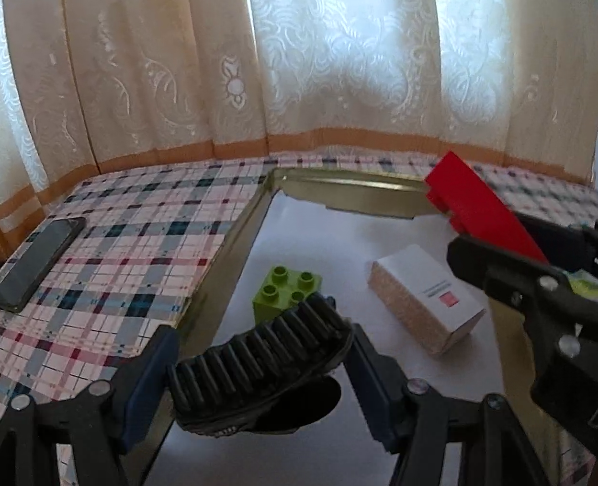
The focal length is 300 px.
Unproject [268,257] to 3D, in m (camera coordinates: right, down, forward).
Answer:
(-0.024, 0.012, 0.234)

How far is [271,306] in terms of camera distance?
0.498ft

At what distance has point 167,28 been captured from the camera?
0.973ft

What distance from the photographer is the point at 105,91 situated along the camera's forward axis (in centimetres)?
34.0

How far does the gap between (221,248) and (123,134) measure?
372 mm

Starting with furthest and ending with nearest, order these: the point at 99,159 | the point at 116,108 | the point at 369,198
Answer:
the point at 99,159 → the point at 116,108 → the point at 369,198

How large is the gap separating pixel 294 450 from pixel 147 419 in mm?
85

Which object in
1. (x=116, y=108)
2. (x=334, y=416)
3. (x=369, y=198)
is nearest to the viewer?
(x=334, y=416)

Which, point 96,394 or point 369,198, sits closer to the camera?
point 96,394

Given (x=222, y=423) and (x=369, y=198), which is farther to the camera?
(x=369, y=198)

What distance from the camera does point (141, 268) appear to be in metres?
0.239

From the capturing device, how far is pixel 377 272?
7.96 inches

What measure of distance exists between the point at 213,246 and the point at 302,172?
0.367 feet

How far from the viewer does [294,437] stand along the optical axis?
127mm

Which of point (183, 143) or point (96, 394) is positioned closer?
point (96, 394)

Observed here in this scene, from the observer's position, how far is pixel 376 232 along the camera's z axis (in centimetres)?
26.9

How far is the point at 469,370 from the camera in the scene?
15.3 centimetres

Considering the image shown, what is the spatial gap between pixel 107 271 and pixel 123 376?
0.209 meters

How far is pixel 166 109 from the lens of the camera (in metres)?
0.385

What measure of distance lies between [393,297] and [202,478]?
15.9 cm

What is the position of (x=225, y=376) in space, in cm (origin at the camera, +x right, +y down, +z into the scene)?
(-2.3, 4.3, 8.6)

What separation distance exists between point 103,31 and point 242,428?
50.4 centimetres

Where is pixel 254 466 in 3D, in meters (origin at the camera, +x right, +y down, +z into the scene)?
(-0.018, 0.110, 0.112)
